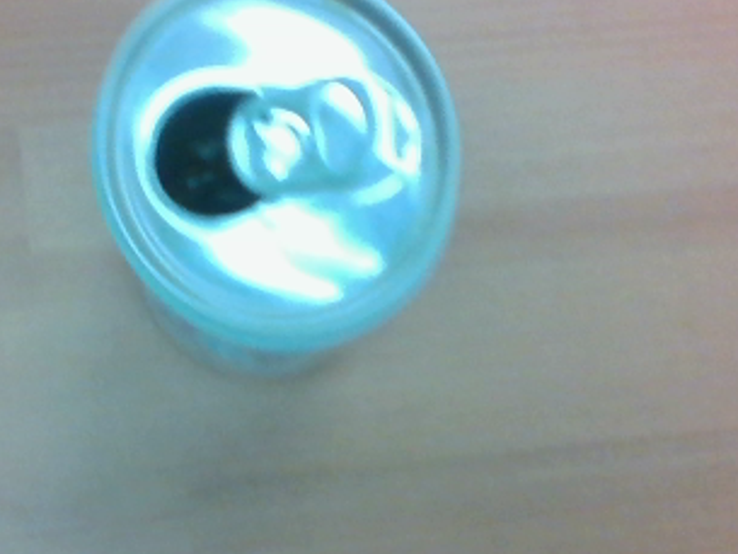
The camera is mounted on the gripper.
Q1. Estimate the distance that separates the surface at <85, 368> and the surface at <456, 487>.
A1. 0.094 metres

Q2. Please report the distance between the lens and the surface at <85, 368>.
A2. 0.352 metres

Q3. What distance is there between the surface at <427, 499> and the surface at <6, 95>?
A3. 0.144 metres

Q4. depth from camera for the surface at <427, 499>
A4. 0.355 metres

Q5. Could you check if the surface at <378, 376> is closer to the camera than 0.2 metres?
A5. no

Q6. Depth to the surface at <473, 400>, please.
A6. 0.360 metres

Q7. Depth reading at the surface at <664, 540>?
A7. 0.359 metres

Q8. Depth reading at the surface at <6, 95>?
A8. 0.360 metres

